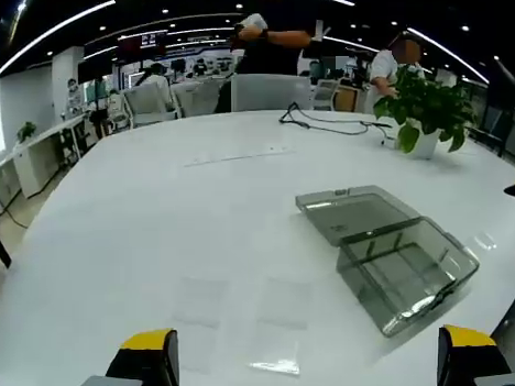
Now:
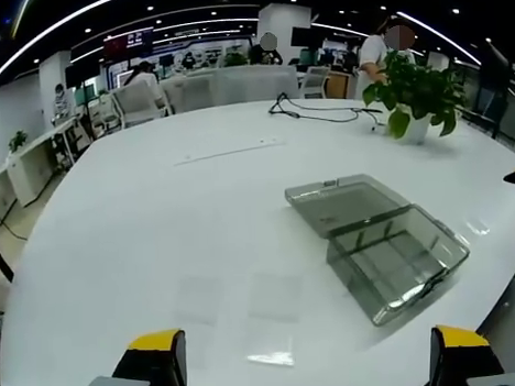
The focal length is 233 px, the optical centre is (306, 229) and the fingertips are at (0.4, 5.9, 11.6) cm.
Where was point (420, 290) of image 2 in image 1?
[431, 302]
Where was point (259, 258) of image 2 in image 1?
[267, 264]
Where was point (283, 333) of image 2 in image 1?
[289, 340]
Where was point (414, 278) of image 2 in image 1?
[423, 290]
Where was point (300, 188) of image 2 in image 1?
[311, 196]
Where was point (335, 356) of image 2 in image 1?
[343, 366]
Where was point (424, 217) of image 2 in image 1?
[434, 229]
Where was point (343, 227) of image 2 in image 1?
[355, 235]
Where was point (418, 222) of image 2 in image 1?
[428, 234]
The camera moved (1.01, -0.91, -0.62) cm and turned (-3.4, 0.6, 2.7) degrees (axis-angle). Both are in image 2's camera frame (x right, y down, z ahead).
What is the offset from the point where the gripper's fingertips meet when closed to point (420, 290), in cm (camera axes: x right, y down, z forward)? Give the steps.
Same point in image 1: (431, 302)
Lens distortion: too large to triangulate
Depth ≈ 20.8 cm
Right of the camera ≈ 11.5 cm
Down from the camera ≈ 6.2 cm
From the fingertips = (right, down, depth) - fingertips = (11.5, 6.2, 20.8) - (0.4, 5.9, 11.6) = (11.1, 0.3, 9.2) cm
If I closed now, would that point be between the fingertips? no
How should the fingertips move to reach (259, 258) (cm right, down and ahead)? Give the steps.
Same point in image 1: (267, 264)
Lens distortion: small
Corrected for the turn = (267, 264) rotated by (3.4, -0.6, -2.7) degrees = (266, 252)
Disparity in x = 266 - 259 = 7 px, too small to triangulate
Depth ≈ 28.2 cm
Right of the camera = (x - centre x) · depth / focal length = (259 - 306) · 28.2 / 233 = -5.7 cm
Down from the camera = (y - centre y) · depth / focal length = (258 - 229) · 28.2 / 233 = 3.5 cm
From the fingertips = (right, down, depth) - fingertips = (-5.7, 3.5, 28.2) - (0.4, 5.9, 11.6) = (-6.1, -2.4, 16.6) cm
If I closed now, would that point be between the fingertips? no
